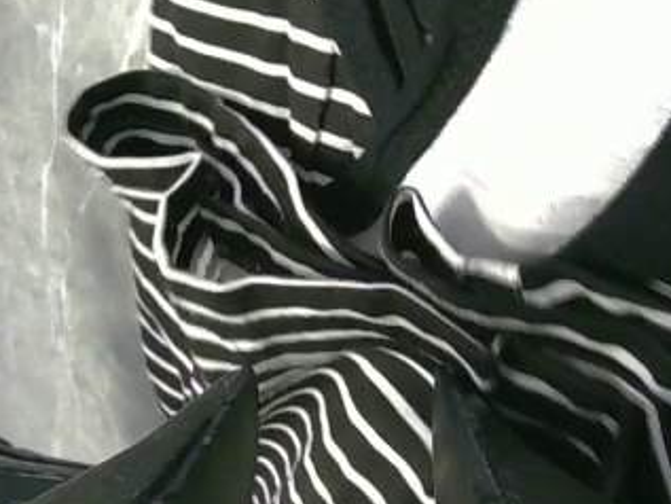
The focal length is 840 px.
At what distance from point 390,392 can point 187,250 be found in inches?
2.41

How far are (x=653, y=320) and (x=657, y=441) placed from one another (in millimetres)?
18

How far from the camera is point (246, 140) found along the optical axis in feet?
0.624

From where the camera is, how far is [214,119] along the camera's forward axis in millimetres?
201

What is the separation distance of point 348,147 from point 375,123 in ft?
0.038

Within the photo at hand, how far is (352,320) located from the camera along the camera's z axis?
0.169 metres

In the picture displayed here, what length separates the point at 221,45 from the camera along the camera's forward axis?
198mm

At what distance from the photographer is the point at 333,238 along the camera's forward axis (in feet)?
0.551

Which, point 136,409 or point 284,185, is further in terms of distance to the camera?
point 136,409

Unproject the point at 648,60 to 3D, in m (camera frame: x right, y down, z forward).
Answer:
(0.044, -0.027, 0.117)

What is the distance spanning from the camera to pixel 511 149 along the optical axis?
14.1cm

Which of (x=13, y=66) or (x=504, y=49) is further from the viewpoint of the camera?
(x=13, y=66)

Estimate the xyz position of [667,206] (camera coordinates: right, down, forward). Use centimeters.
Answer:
(4.6, -0.6, 11.3)

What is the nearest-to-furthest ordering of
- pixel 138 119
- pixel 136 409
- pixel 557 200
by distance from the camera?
pixel 557 200
pixel 138 119
pixel 136 409

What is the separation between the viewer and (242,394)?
133 millimetres

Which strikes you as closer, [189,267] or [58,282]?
[189,267]

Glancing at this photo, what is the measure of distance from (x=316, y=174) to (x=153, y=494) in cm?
10.3

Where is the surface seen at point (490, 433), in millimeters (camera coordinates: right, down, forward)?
(20, 24, 109)

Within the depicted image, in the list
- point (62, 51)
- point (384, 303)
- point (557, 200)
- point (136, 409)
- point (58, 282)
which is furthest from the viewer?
point (58, 282)

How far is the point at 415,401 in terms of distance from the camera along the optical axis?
0.161m

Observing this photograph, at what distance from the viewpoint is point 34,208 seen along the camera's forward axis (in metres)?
0.376

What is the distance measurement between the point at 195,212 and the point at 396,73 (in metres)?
0.064

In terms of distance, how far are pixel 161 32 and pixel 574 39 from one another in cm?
12.3
